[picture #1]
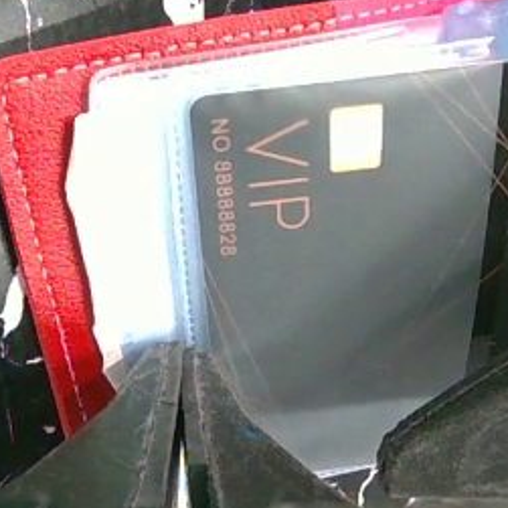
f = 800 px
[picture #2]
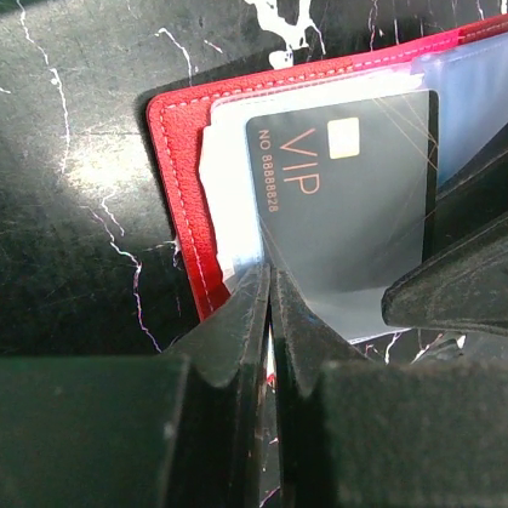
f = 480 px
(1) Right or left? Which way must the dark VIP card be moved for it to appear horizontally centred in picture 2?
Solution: left
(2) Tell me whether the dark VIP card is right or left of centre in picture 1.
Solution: right
